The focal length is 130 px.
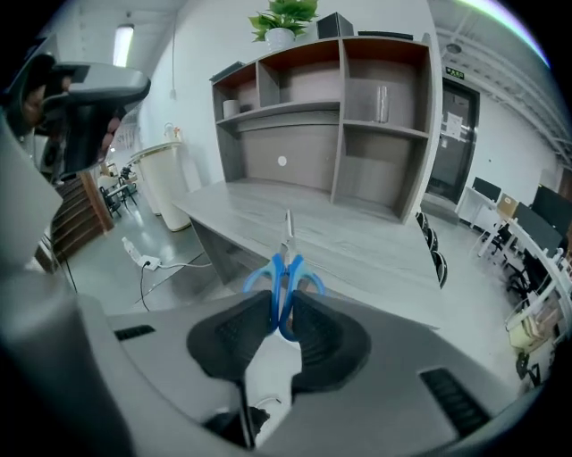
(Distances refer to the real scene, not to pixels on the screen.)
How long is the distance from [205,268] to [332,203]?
93.6 centimetres

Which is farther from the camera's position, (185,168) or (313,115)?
(185,168)

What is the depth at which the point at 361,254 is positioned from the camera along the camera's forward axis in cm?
26.4

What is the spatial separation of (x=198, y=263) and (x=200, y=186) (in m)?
0.878

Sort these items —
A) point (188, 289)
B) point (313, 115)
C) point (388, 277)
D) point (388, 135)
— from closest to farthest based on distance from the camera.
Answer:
point (388, 277) < point (388, 135) < point (313, 115) < point (188, 289)

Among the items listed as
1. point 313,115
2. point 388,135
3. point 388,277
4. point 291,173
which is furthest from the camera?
point 291,173

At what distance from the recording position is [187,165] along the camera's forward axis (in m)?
1.248

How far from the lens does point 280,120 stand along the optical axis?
50.6cm

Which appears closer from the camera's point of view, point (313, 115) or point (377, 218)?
point (377, 218)

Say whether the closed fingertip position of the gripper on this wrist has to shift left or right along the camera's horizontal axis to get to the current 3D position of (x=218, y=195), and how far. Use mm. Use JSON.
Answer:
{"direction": "left", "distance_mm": 291}

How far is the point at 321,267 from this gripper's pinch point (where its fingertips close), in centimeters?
15.9

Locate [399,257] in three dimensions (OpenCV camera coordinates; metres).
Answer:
(0.260, 0.073, 0.247)

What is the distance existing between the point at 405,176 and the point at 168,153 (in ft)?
4.813

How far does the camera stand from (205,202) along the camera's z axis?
1.683 ft

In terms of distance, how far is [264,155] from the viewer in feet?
2.197

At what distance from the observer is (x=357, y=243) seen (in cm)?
29.4

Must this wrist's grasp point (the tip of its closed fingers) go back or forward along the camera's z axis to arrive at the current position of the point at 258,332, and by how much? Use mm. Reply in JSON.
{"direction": "back", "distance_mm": 20}

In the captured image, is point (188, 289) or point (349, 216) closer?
point (349, 216)

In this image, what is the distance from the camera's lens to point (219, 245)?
80.3 cm

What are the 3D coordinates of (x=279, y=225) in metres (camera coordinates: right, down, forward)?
(-0.016, -0.001, 0.360)

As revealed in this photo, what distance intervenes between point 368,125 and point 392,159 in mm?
183

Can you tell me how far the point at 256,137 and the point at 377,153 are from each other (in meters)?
0.580

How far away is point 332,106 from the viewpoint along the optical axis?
33.9 centimetres

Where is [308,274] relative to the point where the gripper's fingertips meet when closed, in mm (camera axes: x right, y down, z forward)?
(29, -6, 16)

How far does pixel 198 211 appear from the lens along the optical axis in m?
0.447

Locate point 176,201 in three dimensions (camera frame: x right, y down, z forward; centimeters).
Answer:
(-52.8, -11.8, 54.5)

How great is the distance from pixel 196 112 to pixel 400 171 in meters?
1.396
